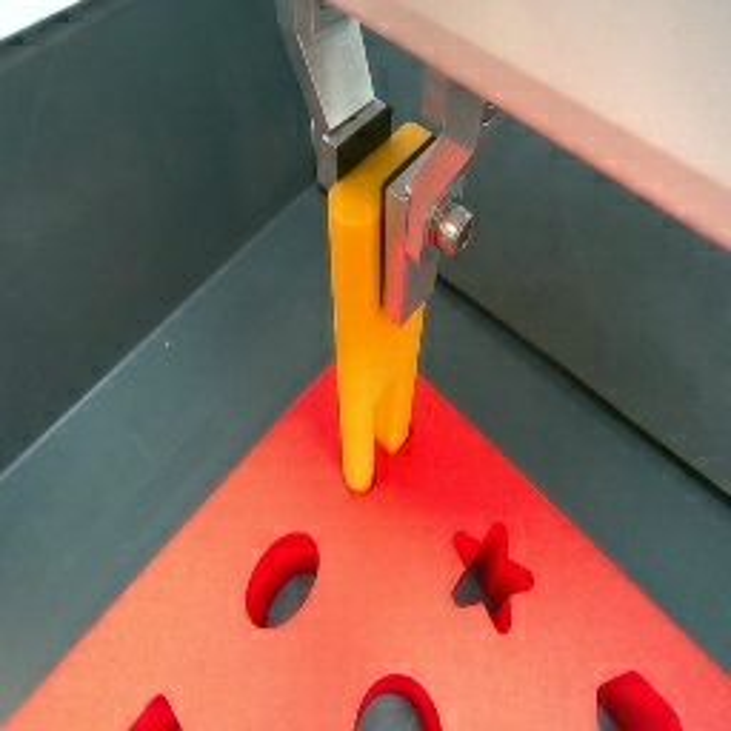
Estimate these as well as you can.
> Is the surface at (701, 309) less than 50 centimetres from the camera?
Yes
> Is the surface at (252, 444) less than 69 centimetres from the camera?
Yes
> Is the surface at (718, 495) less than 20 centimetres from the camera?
No
